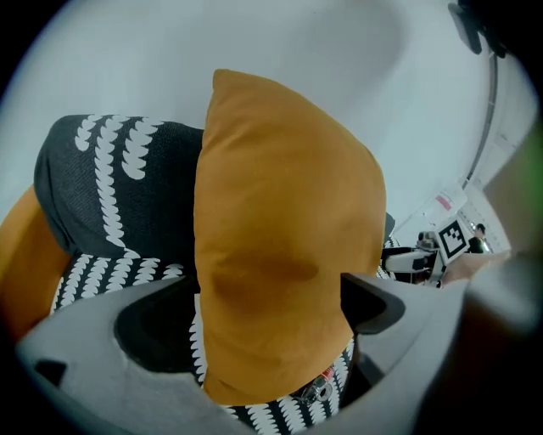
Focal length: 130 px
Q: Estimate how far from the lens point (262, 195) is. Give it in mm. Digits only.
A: 97
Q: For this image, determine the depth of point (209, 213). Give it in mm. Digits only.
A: 104
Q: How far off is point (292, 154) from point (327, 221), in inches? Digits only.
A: 2.7
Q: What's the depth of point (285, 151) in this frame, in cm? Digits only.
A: 10.0
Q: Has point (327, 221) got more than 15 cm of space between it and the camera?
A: No
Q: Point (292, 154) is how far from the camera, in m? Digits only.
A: 0.102
